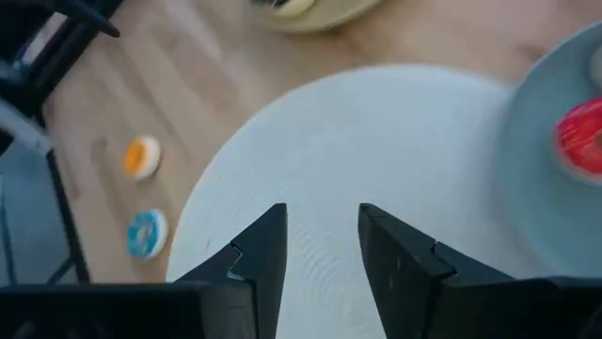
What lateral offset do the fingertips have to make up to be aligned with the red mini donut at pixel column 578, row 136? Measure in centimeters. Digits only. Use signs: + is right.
14.5
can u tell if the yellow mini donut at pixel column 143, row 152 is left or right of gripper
left
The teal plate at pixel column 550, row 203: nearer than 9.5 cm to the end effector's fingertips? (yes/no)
No.
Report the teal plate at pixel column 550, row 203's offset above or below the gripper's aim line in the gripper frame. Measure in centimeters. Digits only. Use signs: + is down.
2.8
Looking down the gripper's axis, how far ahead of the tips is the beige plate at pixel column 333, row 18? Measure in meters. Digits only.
0.207
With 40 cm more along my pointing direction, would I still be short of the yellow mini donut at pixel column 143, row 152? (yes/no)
No.
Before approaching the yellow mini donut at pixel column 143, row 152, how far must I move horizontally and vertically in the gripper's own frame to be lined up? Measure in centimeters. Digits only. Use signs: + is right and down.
-18.4, 4.7
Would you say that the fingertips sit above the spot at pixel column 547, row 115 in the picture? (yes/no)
No.
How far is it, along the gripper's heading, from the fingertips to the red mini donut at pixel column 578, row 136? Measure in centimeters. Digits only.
7.0
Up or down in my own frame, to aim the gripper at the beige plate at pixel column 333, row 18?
up
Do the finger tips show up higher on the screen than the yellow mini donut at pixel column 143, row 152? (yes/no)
No.
